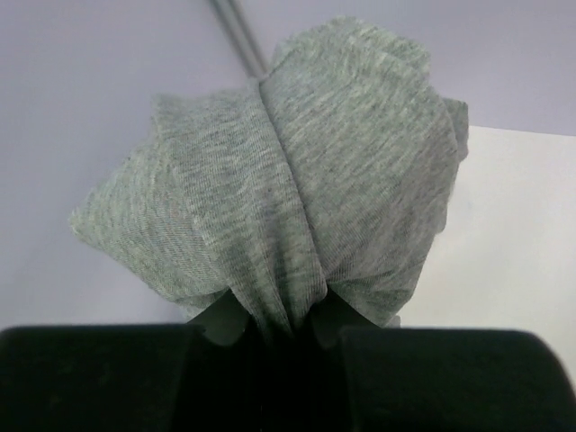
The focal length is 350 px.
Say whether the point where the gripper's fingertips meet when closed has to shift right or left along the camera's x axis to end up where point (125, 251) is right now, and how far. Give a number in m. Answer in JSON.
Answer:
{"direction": "left", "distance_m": 0.039}

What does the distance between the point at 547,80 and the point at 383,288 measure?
0.488 meters

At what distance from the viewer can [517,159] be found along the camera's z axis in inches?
20.10

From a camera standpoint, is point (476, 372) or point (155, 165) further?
point (155, 165)

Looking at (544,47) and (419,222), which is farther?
(544,47)

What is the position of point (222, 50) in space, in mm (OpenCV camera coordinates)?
(-100, -254, 525)

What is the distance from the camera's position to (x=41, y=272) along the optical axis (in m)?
0.371

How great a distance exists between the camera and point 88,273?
41.9 centimetres

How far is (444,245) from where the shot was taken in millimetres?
494

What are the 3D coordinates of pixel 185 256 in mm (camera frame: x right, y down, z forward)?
(-25, 9, 85)

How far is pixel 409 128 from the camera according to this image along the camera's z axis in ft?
0.296

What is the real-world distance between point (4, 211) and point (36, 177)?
0.135 feet

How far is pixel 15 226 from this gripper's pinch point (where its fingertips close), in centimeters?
32.6

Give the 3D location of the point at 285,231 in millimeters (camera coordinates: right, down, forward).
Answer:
(-1, 3, 81)

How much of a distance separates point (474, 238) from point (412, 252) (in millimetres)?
450

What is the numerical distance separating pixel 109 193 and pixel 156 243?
17 mm

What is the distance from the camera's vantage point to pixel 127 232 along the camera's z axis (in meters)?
0.085

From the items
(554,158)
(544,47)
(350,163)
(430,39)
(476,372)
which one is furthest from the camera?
(554,158)

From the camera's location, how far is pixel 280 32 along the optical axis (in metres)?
0.532

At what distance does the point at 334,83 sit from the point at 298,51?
13 millimetres

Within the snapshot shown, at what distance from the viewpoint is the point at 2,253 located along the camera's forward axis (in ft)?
1.094

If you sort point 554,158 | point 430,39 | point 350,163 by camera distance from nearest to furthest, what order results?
point 350,163 → point 430,39 → point 554,158

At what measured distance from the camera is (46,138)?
0.344 meters

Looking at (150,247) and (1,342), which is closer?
(1,342)

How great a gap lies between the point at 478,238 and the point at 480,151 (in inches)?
5.69

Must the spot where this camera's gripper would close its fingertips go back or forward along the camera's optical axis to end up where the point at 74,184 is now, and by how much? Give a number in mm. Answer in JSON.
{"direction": "forward", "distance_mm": 230}

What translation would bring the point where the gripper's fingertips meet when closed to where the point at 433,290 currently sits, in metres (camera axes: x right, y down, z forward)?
(0.197, 0.077, 0.324)
